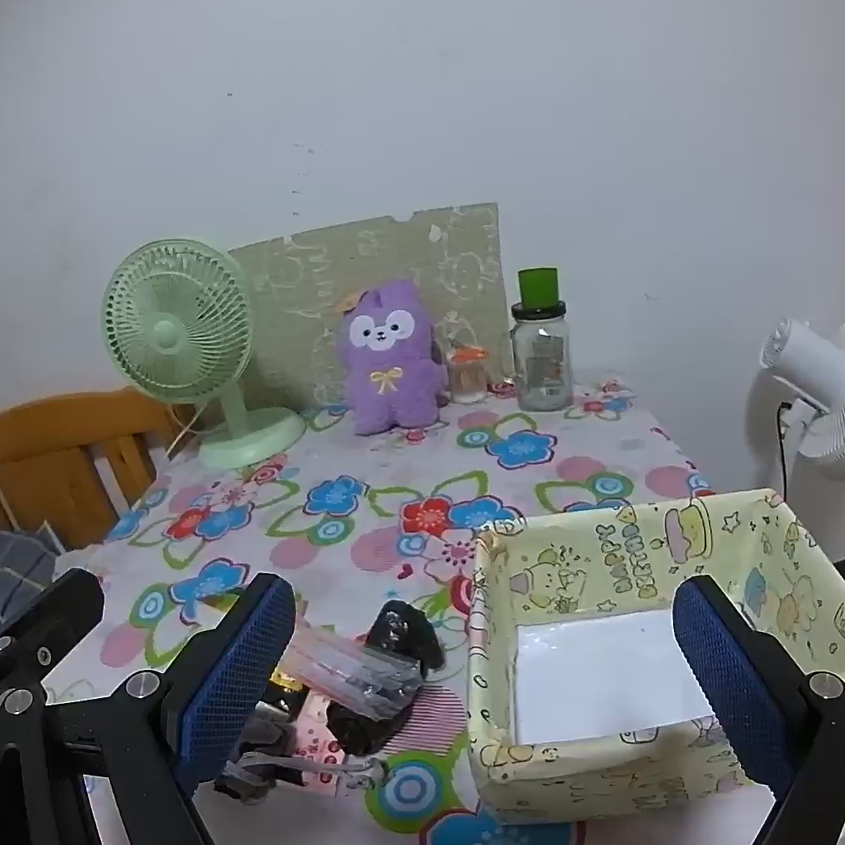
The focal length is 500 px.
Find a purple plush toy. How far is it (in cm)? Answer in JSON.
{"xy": [395, 382], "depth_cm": 65.0}
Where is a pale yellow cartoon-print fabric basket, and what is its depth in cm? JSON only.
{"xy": [596, 561], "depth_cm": 29.9}
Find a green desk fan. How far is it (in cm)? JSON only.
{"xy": [174, 306], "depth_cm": 48.9}
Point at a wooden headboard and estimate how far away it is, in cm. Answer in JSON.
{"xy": [67, 485], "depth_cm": 78.5}
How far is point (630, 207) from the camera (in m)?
0.686
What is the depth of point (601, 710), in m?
0.263
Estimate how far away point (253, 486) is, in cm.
57.7
